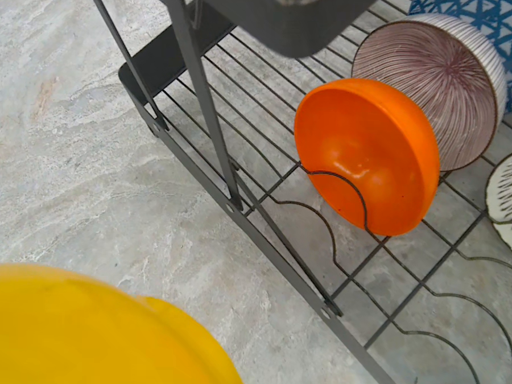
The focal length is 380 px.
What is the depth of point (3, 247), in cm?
36.5
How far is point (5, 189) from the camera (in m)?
0.389
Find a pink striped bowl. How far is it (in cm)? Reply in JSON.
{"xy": [433, 88], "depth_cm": 30.7}
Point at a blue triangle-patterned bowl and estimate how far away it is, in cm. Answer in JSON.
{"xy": [498, 28], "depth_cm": 25.4}
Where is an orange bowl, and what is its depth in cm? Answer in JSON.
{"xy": [367, 153], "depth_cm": 28.7}
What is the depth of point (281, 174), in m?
0.346
